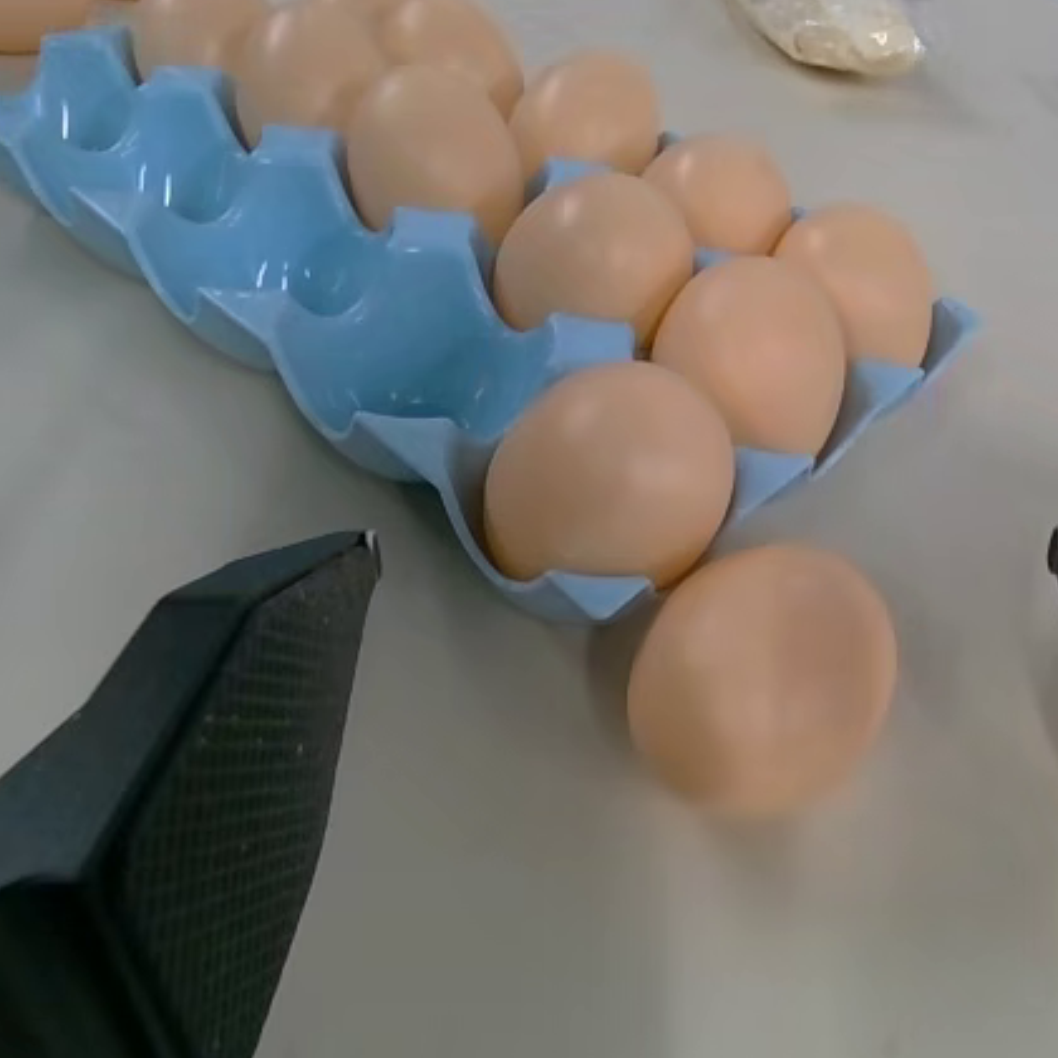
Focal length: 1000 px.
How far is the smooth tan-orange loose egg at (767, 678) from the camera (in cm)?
15.2
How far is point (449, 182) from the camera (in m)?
0.23
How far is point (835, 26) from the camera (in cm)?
40.9
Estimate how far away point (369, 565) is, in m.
0.10
